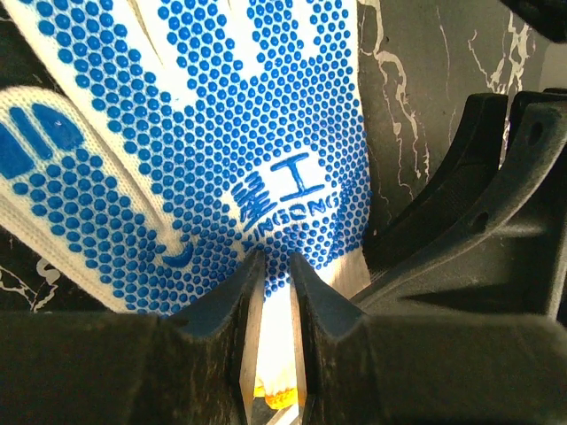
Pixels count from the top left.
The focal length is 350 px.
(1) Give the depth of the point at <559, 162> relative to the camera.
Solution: I'd say 10.7 cm.
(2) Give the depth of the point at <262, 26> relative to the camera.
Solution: I'd say 11.8 cm.
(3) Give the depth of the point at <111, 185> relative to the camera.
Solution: I'd say 10.7 cm.
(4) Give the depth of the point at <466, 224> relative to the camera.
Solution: I'd say 12.6 cm.
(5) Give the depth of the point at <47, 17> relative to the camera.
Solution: I'd say 8.8 cm.
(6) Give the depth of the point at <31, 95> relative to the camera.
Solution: I'd say 9.0 cm.
